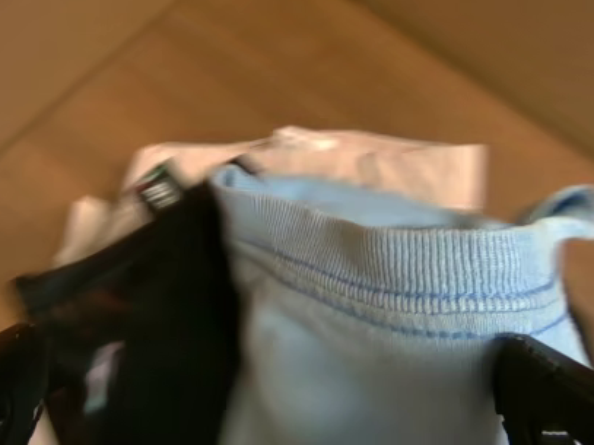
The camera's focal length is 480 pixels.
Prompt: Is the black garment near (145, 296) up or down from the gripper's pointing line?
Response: down

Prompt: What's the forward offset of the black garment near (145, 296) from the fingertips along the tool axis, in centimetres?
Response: 9.6 cm

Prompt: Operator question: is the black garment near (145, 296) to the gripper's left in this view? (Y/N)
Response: Y

